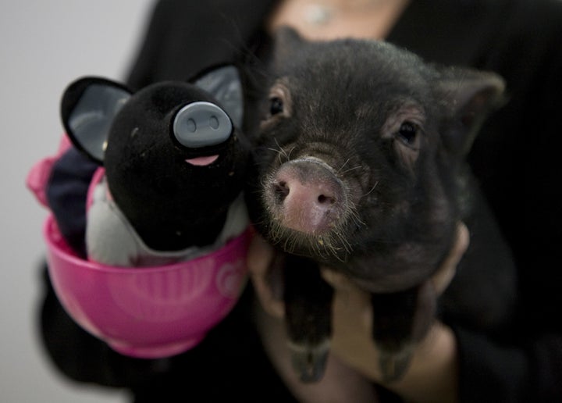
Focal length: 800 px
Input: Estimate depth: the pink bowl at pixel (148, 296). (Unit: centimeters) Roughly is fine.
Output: 46 cm.
